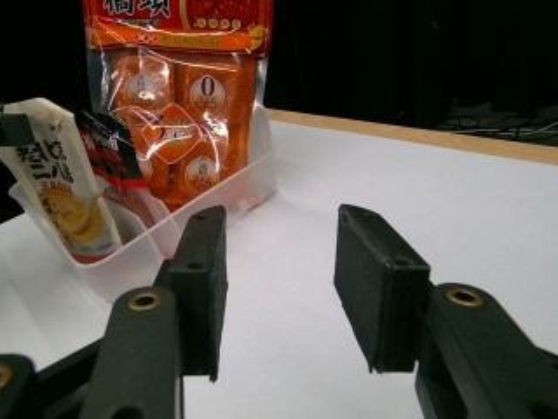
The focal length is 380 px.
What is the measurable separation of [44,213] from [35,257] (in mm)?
109

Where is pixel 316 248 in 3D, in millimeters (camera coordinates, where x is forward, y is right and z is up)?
(331, 32, -34)

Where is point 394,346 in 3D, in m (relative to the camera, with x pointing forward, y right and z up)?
(0.078, 0.023, -0.028)

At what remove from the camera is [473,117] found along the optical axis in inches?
77.72

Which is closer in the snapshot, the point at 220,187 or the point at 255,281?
the point at 255,281

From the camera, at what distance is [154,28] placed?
36.7 centimetres

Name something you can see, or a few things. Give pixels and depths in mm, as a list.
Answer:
- dark red-and-black packet (110, 149): 292 mm
- cream sachet (60, 178): 302 mm

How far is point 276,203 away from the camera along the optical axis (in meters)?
0.401

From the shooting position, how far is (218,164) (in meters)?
0.382

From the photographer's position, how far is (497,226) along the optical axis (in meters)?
0.314

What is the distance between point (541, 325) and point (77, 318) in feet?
1.099

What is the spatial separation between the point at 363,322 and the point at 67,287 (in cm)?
34.5

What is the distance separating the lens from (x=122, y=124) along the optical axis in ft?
0.956

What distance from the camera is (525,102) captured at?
6.187 feet

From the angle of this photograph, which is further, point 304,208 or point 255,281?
point 304,208

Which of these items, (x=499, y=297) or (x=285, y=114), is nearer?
(x=499, y=297)

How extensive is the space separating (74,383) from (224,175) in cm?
33.1

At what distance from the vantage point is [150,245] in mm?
309
